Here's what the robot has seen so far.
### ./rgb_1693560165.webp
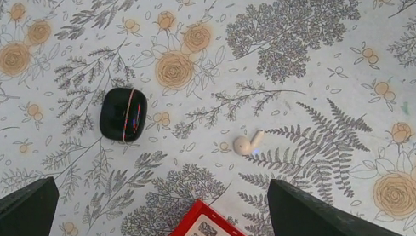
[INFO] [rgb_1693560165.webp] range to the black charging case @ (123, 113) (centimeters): 34.5
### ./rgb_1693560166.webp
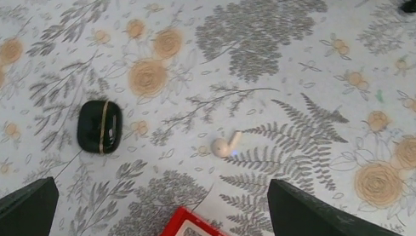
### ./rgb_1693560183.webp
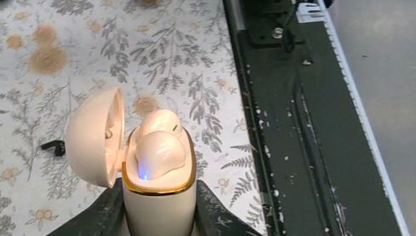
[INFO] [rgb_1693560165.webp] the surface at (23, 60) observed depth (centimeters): 38.8
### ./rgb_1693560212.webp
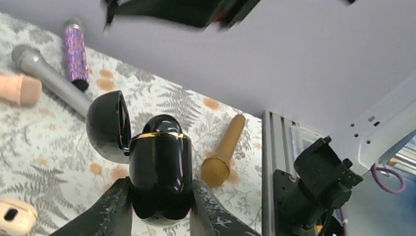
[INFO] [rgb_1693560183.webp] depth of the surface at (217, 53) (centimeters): 48.1
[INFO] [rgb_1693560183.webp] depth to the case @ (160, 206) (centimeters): 9.9
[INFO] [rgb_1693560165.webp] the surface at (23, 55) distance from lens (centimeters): 38.9
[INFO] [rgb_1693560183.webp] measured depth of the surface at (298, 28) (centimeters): 50.7
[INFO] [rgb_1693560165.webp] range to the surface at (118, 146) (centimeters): 36.3
